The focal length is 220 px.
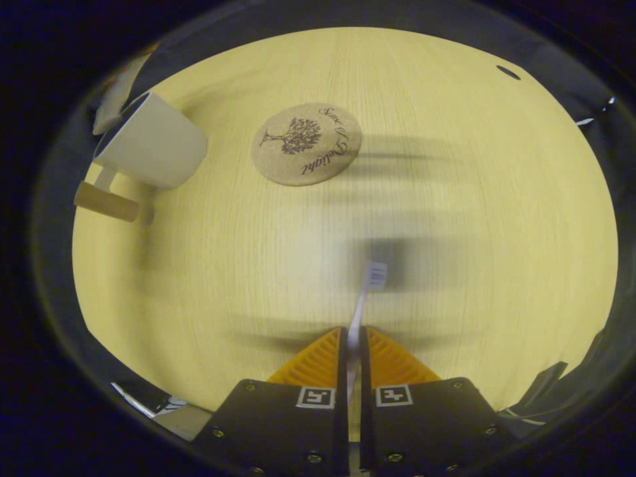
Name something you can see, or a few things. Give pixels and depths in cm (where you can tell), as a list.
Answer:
- round cork coaster [306, 144]: 15.6 cm
- tabletop [458, 232]: 13.4 cm
- white cup [150, 140]
- wooden handle [106, 201]
- toothbrush [368, 285]: 14.0 cm

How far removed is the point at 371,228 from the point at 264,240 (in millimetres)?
79

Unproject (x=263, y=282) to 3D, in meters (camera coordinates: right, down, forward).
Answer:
(-0.041, 0.036, 0.152)

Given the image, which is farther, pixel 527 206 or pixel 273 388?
pixel 527 206

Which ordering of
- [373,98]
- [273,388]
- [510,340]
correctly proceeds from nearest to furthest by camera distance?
[273,388] < [510,340] < [373,98]

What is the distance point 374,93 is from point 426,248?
0.589 feet

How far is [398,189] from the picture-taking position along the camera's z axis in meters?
0.15

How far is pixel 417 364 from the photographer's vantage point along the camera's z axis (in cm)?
8.3

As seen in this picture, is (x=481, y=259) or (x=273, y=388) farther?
(x=481, y=259)

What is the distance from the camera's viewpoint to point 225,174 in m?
0.17

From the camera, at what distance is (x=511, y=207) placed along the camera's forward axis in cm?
12.7

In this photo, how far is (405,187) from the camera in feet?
0.48

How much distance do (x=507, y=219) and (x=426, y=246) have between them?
87 mm

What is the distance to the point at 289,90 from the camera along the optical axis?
17.6cm

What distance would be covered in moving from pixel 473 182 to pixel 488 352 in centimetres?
17.2

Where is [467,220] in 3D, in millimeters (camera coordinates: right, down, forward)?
(114, -16, 134)

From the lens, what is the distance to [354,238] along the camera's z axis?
0.15 metres

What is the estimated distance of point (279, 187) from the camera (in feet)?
0.52
